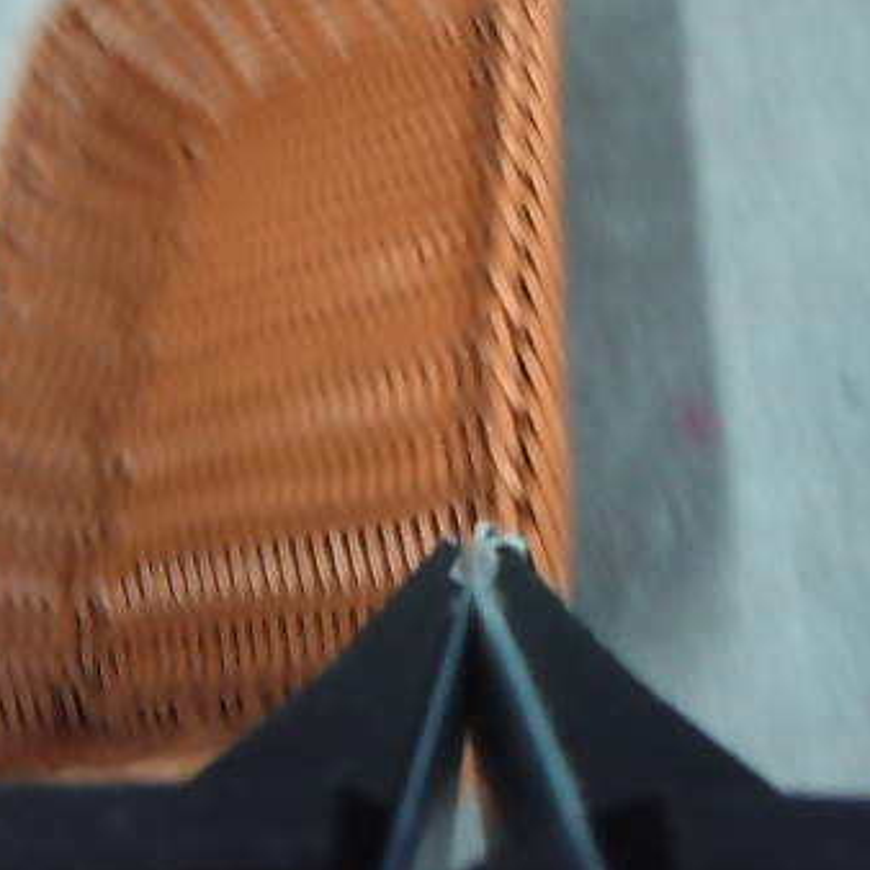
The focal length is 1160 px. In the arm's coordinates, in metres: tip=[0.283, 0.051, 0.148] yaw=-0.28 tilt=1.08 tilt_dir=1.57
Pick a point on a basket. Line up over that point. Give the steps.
Basket: at (245, 359)
Spot straight below the gripper: (788, 838)
Offset right in the picture: about -0.136 m
Offset up in the picture: about 0.143 m
Picture right, in the arm's axes = (cos(yaw), sin(yaw)) = (cos(-0.28), sin(-0.28)) = (0.961, -0.276)
Picture up, in the arm's axes = (-sin(yaw), cos(yaw)) = (0.276, 0.961)
Move = offset right * picture right + offset up * picture up = -0.136 * (0.961, -0.276) + 0.143 * (0.276, 0.961) = (-0.091, 0.175) m
Goal = tip + move = (0.283, 0.051) + (-0.091, 0.175) = (0.192, 0.226) m
Distance to move = sqrt((-0.091)^2 + 0.175^2) = 0.197 m
Lined up to begin with (within 0.02 m)? 0.197 >= 0.02, so no
